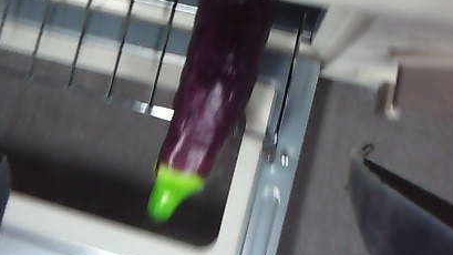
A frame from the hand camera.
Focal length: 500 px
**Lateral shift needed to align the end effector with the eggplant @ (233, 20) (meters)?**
About 0.022 m to the right, I think.

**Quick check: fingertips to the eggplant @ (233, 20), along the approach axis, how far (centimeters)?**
9.9 cm along the approach axis.

